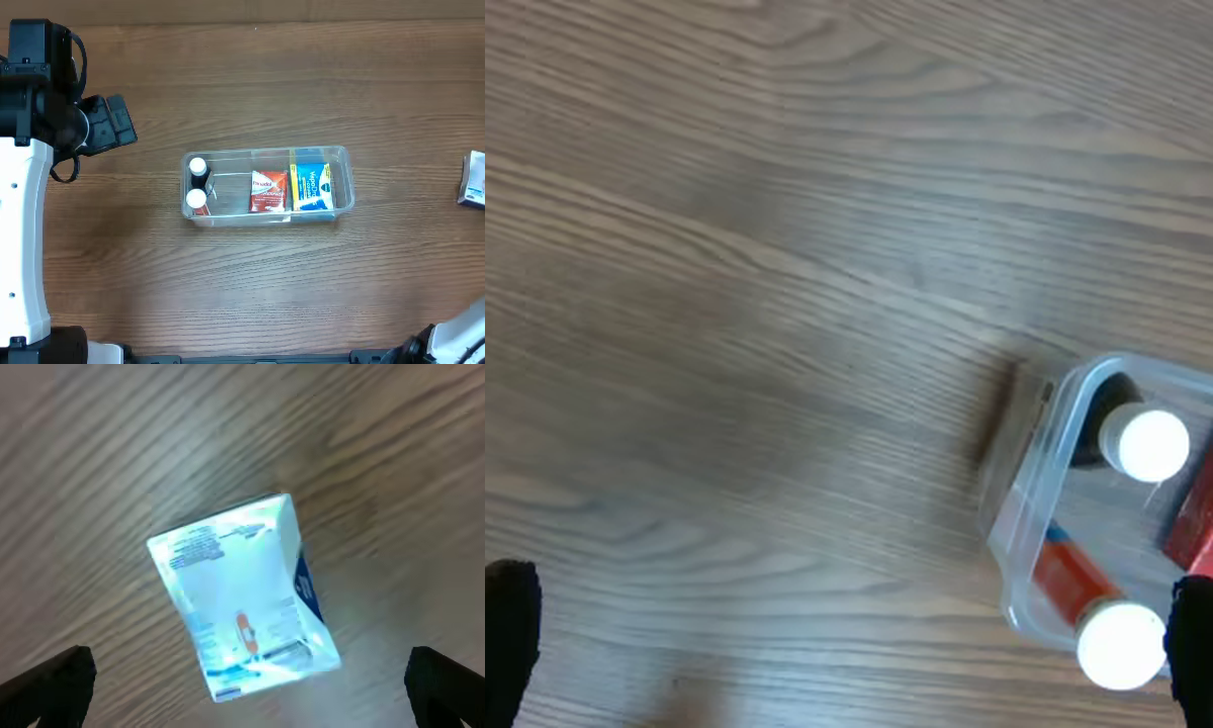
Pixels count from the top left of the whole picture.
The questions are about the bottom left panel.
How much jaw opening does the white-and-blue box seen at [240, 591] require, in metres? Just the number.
0.075
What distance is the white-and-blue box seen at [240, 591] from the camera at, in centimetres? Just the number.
17.8
